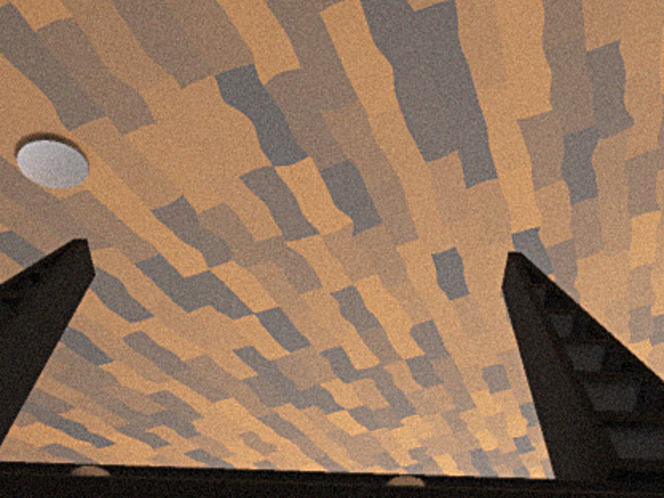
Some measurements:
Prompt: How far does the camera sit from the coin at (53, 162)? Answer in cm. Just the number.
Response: 19.8

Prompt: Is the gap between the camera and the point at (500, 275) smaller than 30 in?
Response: Yes

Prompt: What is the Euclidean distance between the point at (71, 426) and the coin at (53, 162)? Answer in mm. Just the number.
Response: 212

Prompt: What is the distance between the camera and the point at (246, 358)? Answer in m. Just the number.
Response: 0.315

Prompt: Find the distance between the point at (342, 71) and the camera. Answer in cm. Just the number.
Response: 18.4

